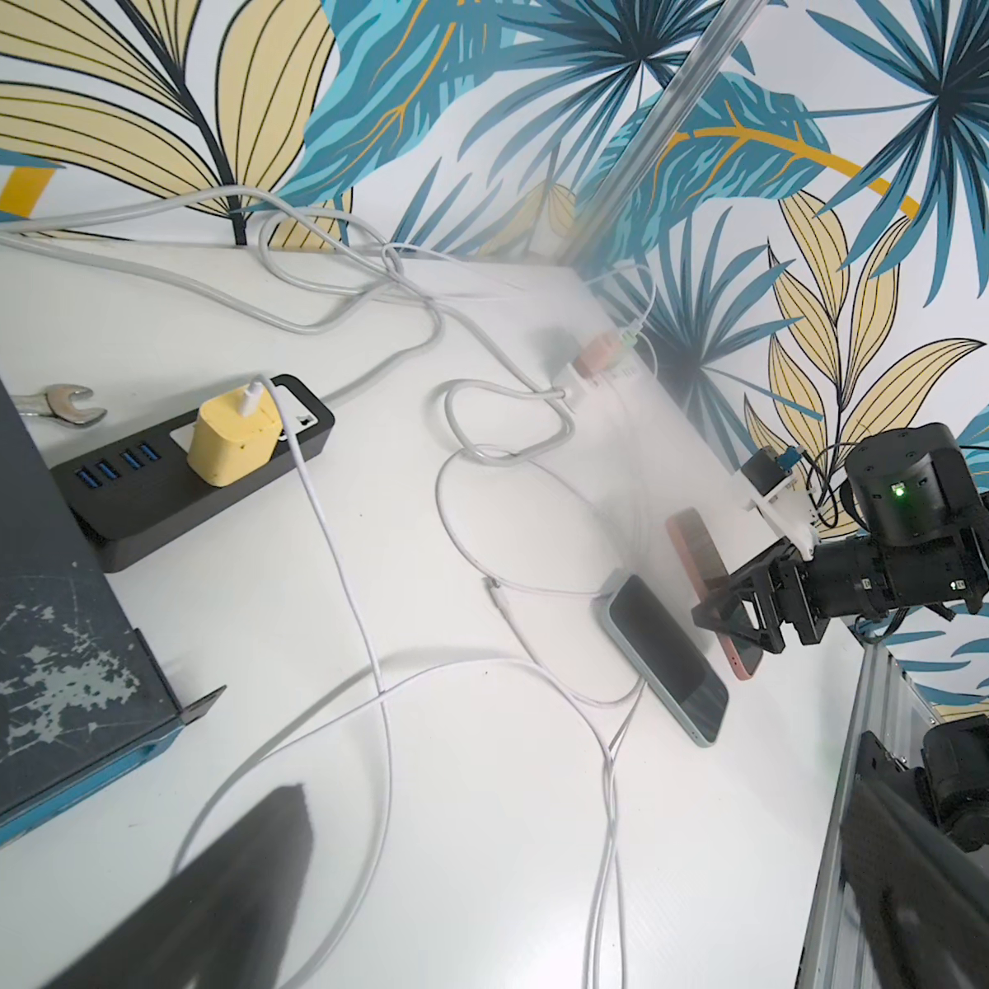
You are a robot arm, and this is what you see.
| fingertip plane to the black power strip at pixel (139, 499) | 19.3 cm |
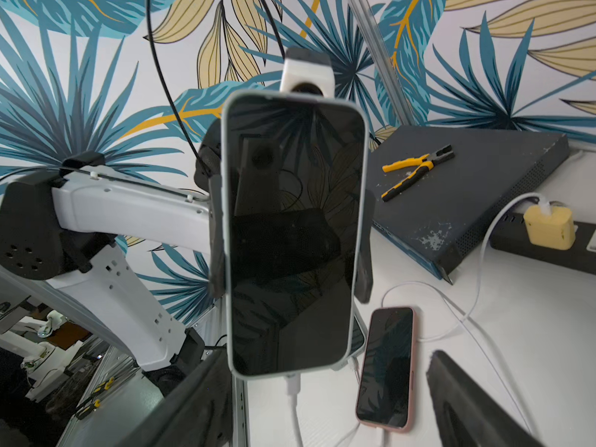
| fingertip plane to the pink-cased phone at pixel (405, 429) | 9.5 cm |
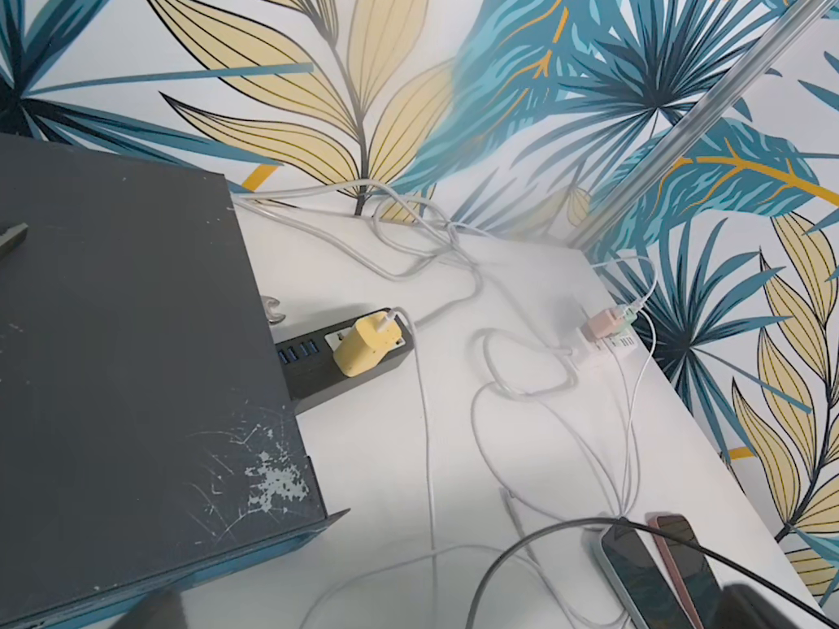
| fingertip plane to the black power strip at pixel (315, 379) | 30.1 cm |
